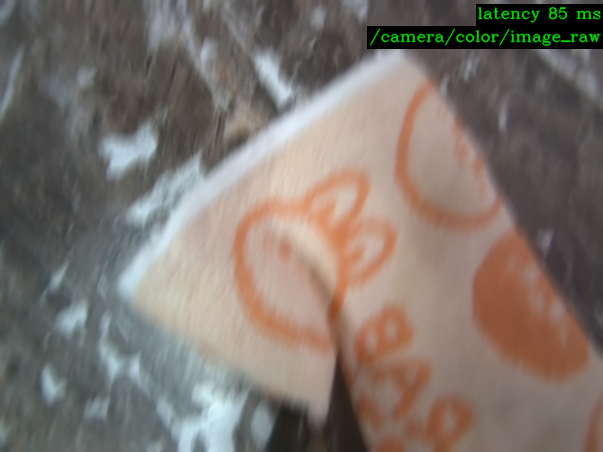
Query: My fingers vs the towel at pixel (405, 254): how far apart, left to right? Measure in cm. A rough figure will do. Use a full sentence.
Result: Measured sideways from the fingers, the position of the towel at pixel (405, 254) is 3 centimeters right.
